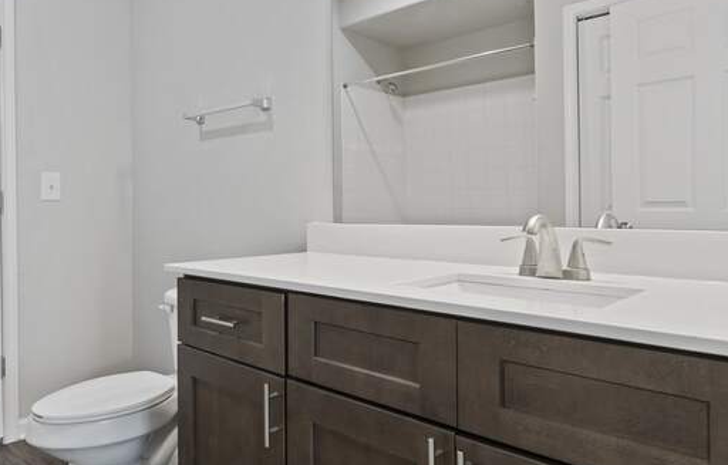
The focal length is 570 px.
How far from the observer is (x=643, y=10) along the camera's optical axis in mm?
1258

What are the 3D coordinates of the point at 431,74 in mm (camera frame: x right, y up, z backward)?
(188, 443, -1602)

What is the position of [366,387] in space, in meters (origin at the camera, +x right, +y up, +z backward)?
(0.00, -0.28, -1.02)

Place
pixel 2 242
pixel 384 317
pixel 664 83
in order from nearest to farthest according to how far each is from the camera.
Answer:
pixel 384 317, pixel 664 83, pixel 2 242

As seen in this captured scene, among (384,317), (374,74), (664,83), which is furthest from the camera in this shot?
(374,74)

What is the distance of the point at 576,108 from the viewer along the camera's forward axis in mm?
1360

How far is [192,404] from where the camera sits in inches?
54.8

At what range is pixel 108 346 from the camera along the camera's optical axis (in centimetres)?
256

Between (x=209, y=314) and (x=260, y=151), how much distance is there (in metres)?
0.85

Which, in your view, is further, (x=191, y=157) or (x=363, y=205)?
(x=191, y=157)

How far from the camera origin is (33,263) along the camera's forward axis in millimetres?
2297

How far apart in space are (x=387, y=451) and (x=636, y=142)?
0.85 meters

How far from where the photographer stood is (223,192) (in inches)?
85.6

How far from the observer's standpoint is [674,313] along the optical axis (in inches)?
32.0

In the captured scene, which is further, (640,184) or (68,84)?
(68,84)

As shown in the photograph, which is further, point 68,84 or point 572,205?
point 68,84

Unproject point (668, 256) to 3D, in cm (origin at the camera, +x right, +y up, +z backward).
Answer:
(62, -5, -120)

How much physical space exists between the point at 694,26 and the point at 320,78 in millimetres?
1060

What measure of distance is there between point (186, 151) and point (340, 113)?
84cm

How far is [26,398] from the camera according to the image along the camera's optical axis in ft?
7.49

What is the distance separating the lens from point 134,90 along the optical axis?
8.58 feet

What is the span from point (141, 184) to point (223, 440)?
1.63 m

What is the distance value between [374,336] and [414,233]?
0.62 m
